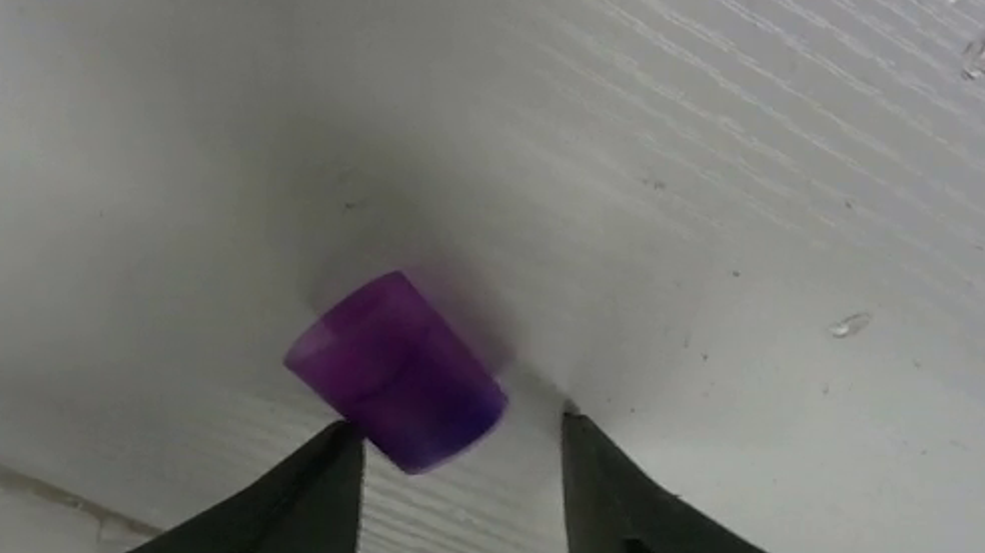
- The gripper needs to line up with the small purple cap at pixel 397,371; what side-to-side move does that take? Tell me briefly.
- Something like 1 centimeter to the left.
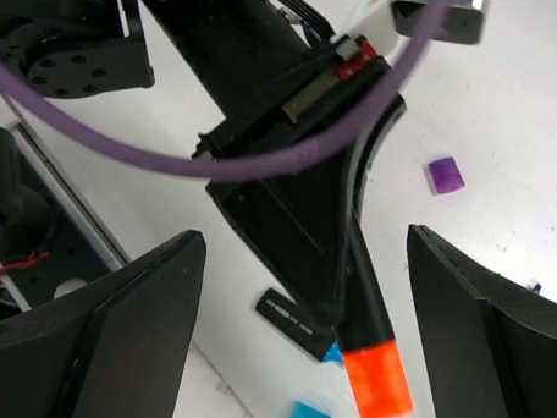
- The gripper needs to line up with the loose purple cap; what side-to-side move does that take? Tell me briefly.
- Something like 12 centimeters to the right.
